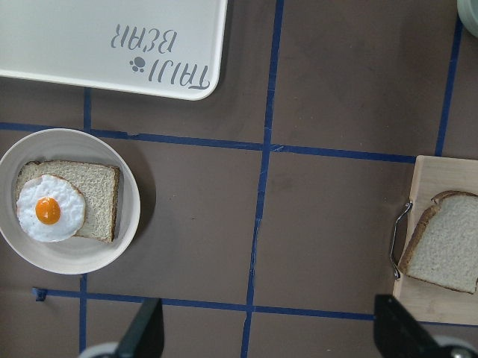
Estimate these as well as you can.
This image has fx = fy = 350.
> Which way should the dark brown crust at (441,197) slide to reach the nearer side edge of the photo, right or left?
right
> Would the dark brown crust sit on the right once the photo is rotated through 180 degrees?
no
